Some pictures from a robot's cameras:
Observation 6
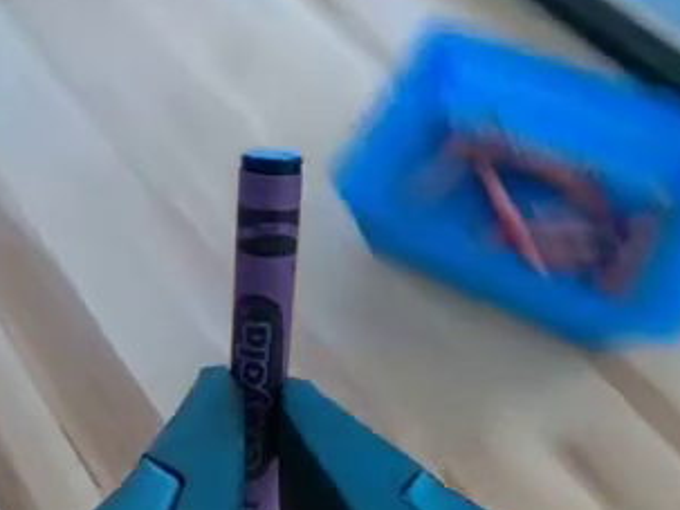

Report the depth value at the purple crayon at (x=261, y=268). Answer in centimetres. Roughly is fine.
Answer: about 10 centimetres
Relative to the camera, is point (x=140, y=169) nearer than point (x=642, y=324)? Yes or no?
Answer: no
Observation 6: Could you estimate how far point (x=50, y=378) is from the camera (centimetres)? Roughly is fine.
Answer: about 35 centimetres
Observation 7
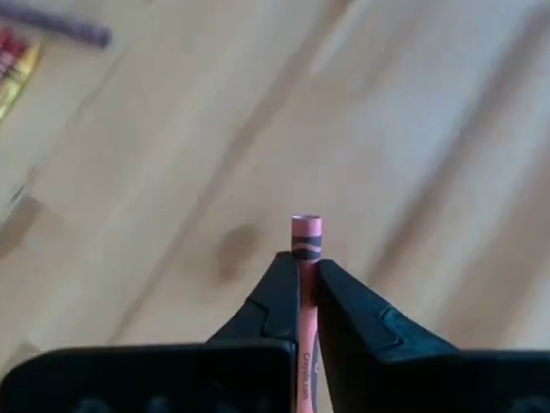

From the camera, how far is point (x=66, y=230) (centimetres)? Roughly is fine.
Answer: about 20 centimetres
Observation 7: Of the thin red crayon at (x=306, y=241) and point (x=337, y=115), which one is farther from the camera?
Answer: point (x=337, y=115)
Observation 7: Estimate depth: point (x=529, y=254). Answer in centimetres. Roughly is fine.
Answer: about 21 centimetres
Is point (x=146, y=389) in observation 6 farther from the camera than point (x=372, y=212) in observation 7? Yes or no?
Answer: yes
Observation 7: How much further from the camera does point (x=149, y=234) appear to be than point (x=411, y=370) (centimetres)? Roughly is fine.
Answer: about 16 centimetres
